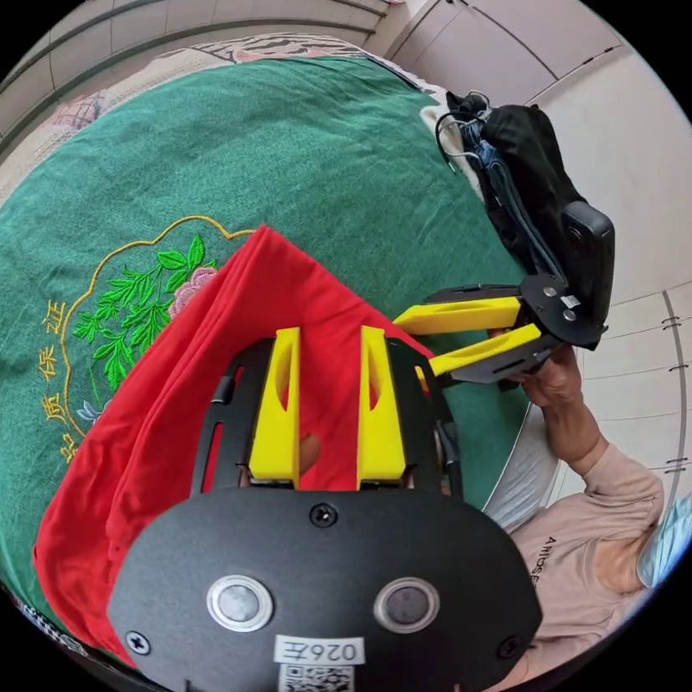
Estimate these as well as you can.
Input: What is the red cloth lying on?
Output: The red cloth is lying on a green blanket with floral embroidery.
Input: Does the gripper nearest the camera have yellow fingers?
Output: Yes, it does.
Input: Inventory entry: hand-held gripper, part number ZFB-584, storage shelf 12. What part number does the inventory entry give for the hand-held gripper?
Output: ZFB-584
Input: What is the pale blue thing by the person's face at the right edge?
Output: It is a face mask.
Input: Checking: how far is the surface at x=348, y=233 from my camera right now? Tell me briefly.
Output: About 227 millimetres.
